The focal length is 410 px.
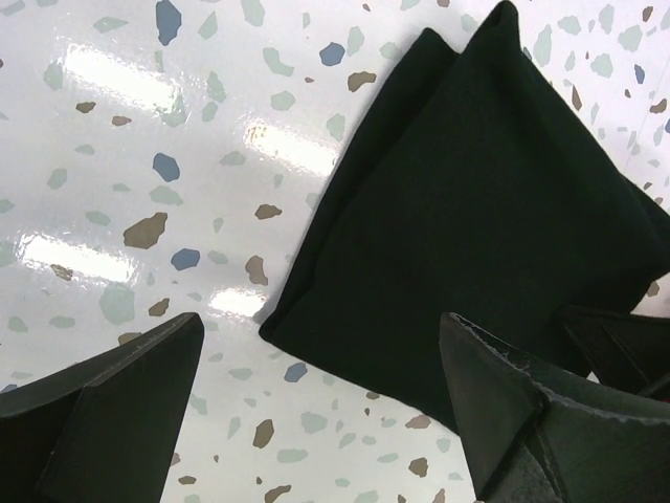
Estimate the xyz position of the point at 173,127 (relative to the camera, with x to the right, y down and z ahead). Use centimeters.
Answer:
(-9.0, -6.8, 21.7)

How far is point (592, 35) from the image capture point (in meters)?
0.29

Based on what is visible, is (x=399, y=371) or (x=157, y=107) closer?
(x=157, y=107)

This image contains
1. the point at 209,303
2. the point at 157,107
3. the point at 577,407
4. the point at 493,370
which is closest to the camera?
the point at 577,407

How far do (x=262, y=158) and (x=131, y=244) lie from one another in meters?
0.09

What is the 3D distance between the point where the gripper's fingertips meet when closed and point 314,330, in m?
0.11

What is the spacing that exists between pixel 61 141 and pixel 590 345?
13.74 inches

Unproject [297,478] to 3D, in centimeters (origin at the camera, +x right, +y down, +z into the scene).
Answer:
(-3.0, 15.4, 27.9)

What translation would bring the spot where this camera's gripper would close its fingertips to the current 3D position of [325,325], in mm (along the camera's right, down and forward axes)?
(-2, 20, 110)

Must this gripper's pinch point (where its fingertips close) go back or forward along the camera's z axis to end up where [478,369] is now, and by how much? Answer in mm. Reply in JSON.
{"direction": "back", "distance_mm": 40}

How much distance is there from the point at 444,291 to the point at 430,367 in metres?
0.06

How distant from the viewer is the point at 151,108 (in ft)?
0.69

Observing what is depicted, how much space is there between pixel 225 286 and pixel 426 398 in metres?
0.16

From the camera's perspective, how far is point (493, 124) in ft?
0.87

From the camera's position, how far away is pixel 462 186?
269 millimetres

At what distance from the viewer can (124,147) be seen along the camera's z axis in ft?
0.69

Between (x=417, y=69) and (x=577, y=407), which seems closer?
(x=577, y=407)

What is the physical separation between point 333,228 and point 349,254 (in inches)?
0.72

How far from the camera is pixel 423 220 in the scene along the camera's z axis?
0.26 meters

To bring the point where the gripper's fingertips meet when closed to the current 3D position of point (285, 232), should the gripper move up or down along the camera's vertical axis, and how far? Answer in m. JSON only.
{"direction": "up", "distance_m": 0.038}

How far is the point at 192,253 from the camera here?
231 millimetres

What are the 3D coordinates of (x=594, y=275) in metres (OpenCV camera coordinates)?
(0.195, 0.016, 0.312)

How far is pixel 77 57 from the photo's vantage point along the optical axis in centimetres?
19.8

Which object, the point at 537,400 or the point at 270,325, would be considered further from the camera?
the point at 270,325

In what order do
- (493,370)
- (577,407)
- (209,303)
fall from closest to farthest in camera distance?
1. (577,407)
2. (493,370)
3. (209,303)

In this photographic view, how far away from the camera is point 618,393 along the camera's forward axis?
0.08 meters
